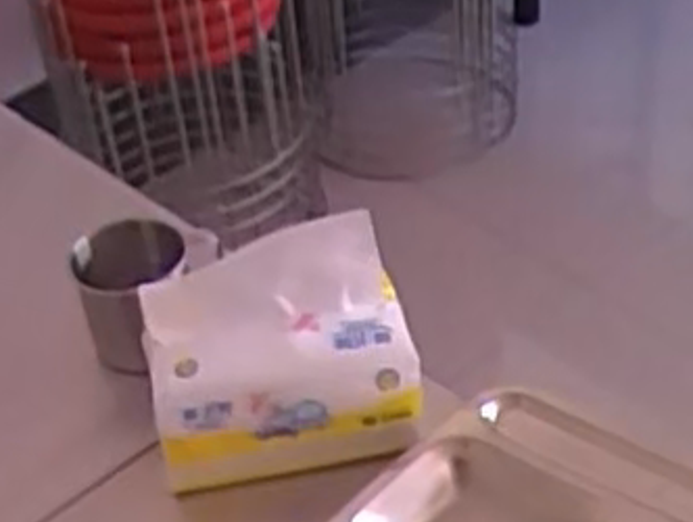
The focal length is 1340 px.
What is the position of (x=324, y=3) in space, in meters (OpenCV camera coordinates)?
(-0.041, -0.468, 2.487)

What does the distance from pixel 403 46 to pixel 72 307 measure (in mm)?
1593

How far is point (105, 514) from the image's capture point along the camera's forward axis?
76.5cm

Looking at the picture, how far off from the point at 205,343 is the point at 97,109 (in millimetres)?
1287

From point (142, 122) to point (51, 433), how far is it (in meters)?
1.00

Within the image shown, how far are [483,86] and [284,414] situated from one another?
5.211 ft

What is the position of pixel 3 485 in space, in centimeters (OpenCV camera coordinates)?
(-31.8, 20.7, 121.6)

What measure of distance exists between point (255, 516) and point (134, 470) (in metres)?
0.08

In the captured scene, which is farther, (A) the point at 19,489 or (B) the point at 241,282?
(A) the point at 19,489

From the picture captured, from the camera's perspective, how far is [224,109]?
2117 mm

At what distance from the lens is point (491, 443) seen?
75.0 cm

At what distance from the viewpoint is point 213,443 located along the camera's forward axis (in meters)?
0.75

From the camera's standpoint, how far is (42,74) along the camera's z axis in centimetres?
198.3

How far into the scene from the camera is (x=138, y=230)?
33.74 inches

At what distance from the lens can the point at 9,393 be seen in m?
1.21

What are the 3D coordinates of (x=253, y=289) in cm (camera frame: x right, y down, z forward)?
(-5.3, 1.6, 75.8)

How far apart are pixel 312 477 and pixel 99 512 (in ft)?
0.41

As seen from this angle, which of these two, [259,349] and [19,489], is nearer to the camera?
[259,349]

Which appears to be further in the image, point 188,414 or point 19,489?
point 19,489

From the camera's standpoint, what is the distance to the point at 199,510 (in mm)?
763

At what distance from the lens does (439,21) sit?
2570mm
